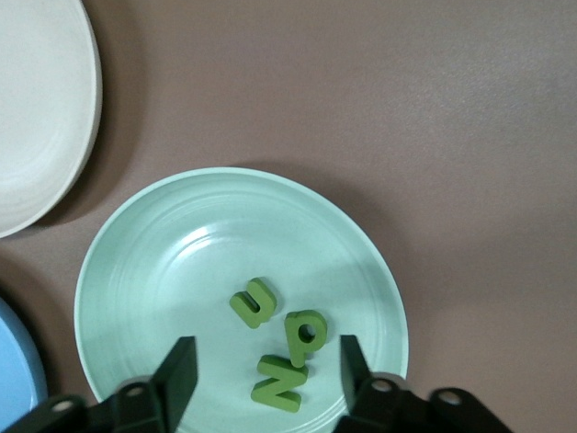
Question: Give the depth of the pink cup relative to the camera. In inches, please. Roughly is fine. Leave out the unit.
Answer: Not visible

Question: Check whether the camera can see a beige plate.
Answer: Yes

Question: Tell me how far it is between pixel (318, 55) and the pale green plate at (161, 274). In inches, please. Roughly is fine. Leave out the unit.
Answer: 6

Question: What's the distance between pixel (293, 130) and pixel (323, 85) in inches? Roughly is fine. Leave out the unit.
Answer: 1

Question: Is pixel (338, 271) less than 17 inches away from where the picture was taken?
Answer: Yes

